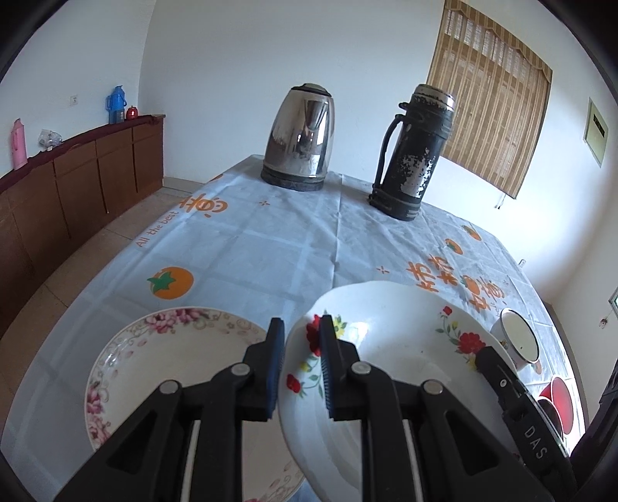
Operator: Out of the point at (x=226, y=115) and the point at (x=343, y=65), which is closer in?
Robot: the point at (x=343, y=65)
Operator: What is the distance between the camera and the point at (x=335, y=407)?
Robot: 0.06 metres
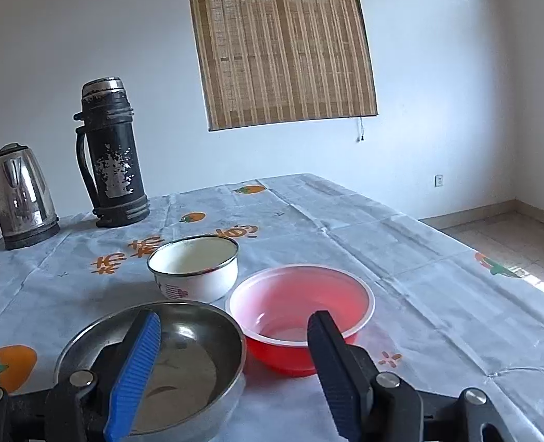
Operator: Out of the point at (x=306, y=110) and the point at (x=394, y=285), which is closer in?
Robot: the point at (x=394, y=285)
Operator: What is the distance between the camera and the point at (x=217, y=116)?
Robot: 1.91 metres
